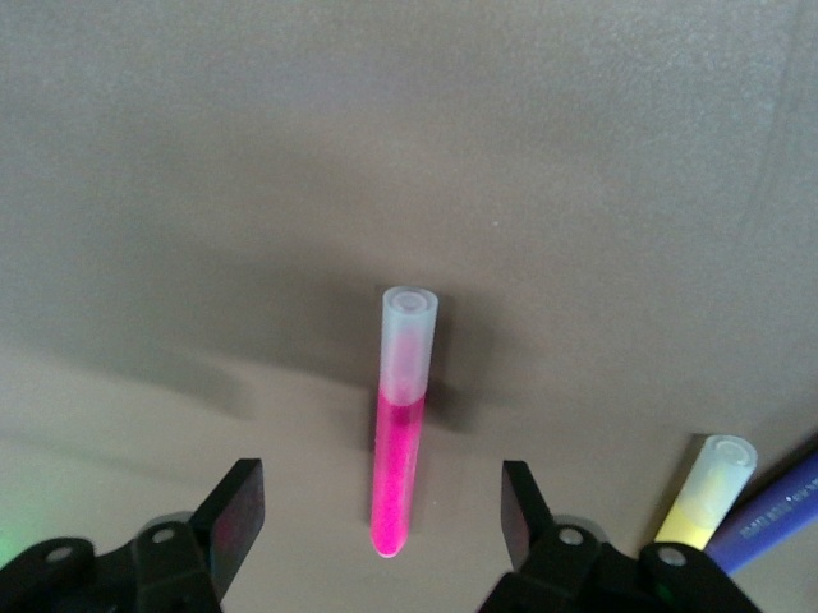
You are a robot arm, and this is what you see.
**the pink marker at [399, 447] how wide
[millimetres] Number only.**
16

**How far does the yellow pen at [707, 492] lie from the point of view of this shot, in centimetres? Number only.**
16.9

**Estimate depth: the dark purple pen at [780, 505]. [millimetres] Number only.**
170

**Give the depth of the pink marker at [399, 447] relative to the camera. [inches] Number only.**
6.7

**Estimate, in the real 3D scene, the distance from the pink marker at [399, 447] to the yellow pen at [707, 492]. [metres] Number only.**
0.107

